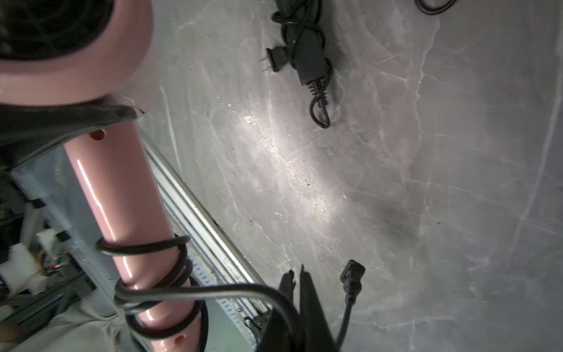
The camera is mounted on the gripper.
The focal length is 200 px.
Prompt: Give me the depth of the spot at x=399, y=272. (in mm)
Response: 280 mm

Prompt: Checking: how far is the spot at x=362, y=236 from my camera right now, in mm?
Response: 284 mm

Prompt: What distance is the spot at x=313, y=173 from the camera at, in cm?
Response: 28.4 cm

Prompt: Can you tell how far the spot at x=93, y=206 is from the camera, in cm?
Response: 12.7 cm

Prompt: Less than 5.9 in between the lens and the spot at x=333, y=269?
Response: no

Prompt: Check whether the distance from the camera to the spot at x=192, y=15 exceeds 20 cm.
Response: yes

